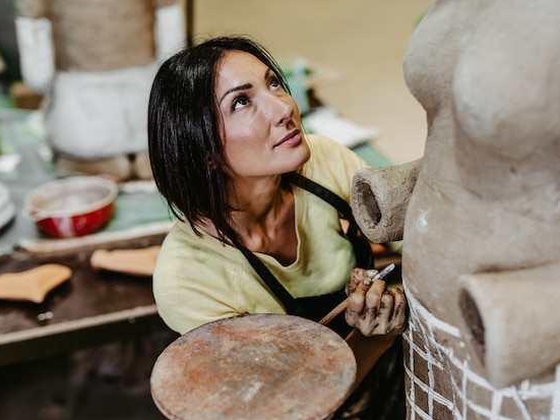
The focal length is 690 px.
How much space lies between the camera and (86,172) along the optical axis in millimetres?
2659

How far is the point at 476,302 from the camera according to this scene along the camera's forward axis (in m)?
0.80

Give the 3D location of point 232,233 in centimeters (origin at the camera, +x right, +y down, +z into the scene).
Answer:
(-9, 5, 137)

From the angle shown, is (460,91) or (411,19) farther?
(411,19)

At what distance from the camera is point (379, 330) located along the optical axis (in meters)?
1.05

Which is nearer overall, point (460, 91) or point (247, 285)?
point (460, 91)

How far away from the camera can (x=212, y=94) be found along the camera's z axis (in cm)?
126

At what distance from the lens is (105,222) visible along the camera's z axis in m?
2.35

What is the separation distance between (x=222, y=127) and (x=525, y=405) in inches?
27.7

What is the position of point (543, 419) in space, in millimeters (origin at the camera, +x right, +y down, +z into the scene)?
(347, 276, 903)

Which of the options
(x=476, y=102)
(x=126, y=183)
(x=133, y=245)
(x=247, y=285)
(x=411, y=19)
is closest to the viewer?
(x=476, y=102)

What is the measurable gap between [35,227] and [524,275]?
74.0 inches

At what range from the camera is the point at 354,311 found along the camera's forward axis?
3.41 ft

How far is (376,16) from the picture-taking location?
21.1 ft

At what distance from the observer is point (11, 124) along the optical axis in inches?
127

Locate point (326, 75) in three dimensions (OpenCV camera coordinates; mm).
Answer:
(223, -641, 3289)

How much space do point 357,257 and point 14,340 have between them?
94cm

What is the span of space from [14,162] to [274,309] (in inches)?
72.7

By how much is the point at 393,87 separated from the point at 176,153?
3.72 m

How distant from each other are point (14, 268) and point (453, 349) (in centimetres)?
156

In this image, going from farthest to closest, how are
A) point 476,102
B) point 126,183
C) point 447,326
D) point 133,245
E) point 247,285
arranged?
point 126,183, point 133,245, point 247,285, point 447,326, point 476,102

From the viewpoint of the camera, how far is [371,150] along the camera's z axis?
2.70 metres

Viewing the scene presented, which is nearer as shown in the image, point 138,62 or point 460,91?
point 460,91
